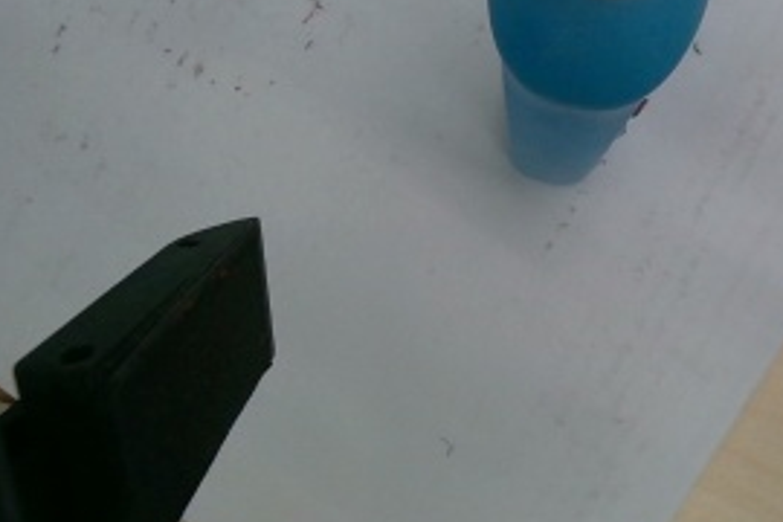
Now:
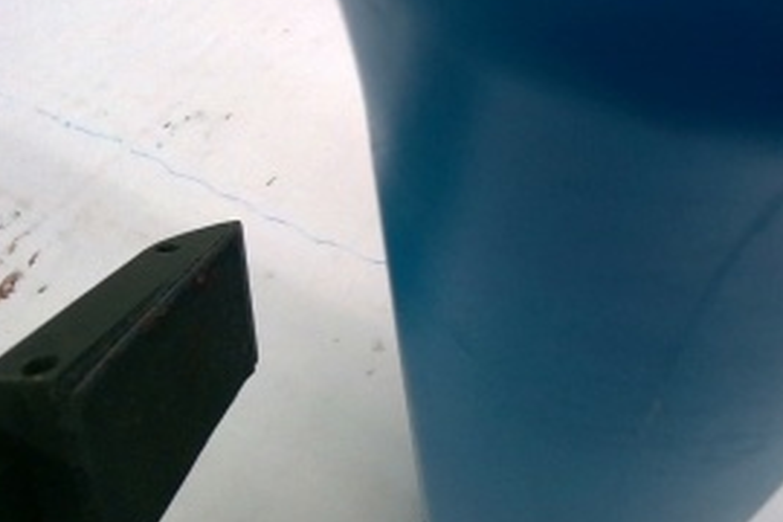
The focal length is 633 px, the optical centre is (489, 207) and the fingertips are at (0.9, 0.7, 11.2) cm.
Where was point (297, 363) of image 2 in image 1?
[428, 33]
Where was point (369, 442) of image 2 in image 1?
[476, 80]
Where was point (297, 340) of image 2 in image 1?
[428, 18]
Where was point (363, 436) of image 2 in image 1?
[473, 77]
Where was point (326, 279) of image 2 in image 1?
out of view
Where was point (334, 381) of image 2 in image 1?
[454, 45]
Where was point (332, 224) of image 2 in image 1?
out of view
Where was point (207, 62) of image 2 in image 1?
out of view
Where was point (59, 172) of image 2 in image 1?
out of view
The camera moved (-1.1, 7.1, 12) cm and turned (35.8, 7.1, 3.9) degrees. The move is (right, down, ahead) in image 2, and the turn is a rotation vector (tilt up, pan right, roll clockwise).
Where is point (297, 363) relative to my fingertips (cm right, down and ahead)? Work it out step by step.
In image 1: (428, 33)
Lens distortion: small
With the camera's turn undone = (428, 33) rotated by (-35.8, -7.1, -3.9) degrees = (344, 452)
Disparity in y = 452 - 363 = 89 px
Pixels from centre = 452 - 207 = 245 px
Depth = (focal length * move down - pixels from centre * move ahead) / disparity = (633 * 7.1 - 245 * 12) / 89 = (4494.3 - 2940) / 89 = 1554.3 / 89 = 17.5 cm
Right of the camera = (x - centre x) * depth / focal length = (297 - 489) * 17.5 / 633 = -5.3 cm
Down from the camera = (y - centre y) * depth / focal length = (363 - 207) * 17.5 / 633 = 4.3 cm
From the fingertips = (right, down, depth) - fingertips = (-5.3, 4.3, 17.5) - (0.9, 0.7, 11.2) = (-6.2, 3.6, 6.3) cm
Between the fingers? no
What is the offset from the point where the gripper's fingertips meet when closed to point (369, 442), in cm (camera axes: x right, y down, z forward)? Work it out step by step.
In image 1: (476, 80)
Lens distortion: small
With the camera's turn undone = (476, 80) rotated by (-35.8, -7.1, -3.9) degrees = (395, 500)
Disparity in y = 500 - 442 = 58 px
Pixels from centre = 500 - 207 = 293 px
Depth = (focal length * move down - pixels from centre * move ahead) / disparity = (633 * 7.1 - 293 * 12) / 58 = (4494.3 - 3516) / 58 = 978.3 / 58 = 16.9 cm
Right of the camera = (x - centre x) * depth / focal length = (369 - 489) * 16.9 / 633 = -3.2 cm
Down from the camera = (y - centre y) * depth / focal length = (442 - 207) * 16.9 / 633 = 6.3 cm
From the fingertips = (right, down, depth) - fingertips = (-3.2, 6.3, 16.9) - (0.9, 0.7, 11.2) = (-4.1, 5.6, 5.7) cm
Between the fingers? no
